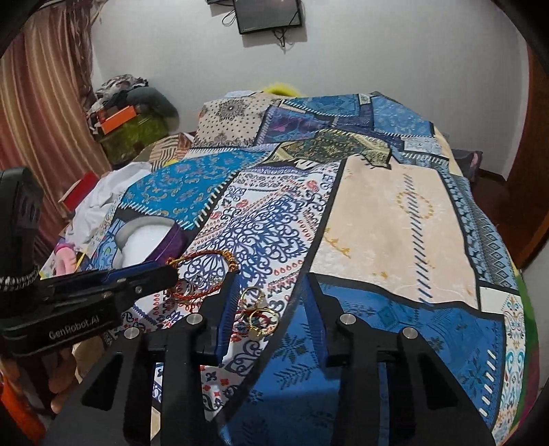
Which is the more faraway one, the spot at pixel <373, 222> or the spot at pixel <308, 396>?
The spot at pixel <373, 222> is deeper.
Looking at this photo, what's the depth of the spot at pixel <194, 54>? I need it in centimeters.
It's 108.7 cm away.
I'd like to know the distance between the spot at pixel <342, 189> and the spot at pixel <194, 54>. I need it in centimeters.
Straight line: 160.4 cm.
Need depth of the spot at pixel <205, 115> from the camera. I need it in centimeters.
Its depth is about 60.6 cm.
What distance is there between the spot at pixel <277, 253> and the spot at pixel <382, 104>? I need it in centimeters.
Best guess: 67.9 cm.
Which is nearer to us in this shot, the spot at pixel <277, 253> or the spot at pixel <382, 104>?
The spot at pixel <277, 253> is the nearer one.
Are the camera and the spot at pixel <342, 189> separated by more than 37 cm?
No
